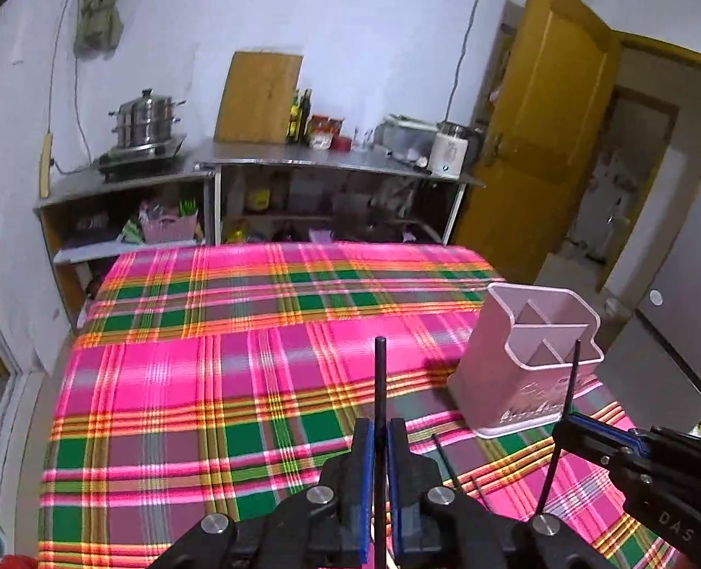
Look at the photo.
In this picture, how far from the camera is the spot at (281, 105)? Tell me briefly.
1.37 m or so.
Straight-line distance, the plaid tablecloth @ (232, 374) to the steamer pot @ (147, 120)? Tell me briefly.
Roughly 1.16 m in a straight line.
In this image, which is closer: the steamer pot @ (147, 120) or the plaid tablecloth @ (232, 374)? Tell me briefly.
the plaid tablecloth
More than 1 m between the camera and the steel counter @ (332, 159)?
Yes.
